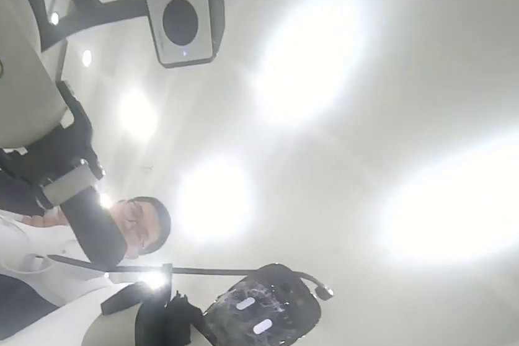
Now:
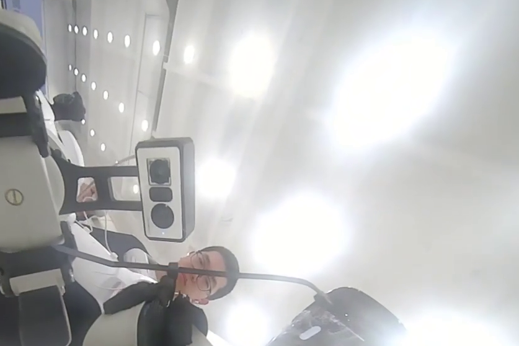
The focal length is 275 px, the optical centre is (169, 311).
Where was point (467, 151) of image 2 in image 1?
[350, 148]
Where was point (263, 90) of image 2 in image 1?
hidden
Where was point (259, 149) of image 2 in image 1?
[187, 96]
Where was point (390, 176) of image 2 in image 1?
[294, 156]
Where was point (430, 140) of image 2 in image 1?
[328, 130]
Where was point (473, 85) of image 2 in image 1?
[365, 88]
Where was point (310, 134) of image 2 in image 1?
[236, 95]
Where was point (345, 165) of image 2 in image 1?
[262, 136]
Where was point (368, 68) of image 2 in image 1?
[294, 39]
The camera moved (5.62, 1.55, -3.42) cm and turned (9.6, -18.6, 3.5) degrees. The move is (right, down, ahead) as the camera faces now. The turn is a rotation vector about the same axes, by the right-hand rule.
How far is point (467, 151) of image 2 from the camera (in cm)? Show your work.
Same point in image 1: (350, 148)
Lens distortion: small
Without the rotation = (350, 148) rotated by (-9.6, 18.6, -3.5) degrees = (475, 150)
Shift in x = 475 - 467 = 8 px, too small to triangulate
Depth by eye ≈ 301.8 cm
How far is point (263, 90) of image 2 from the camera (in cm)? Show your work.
Same point in image 1: hidden, so can't triangulate
Depth by eye ≈ 402.7 cm
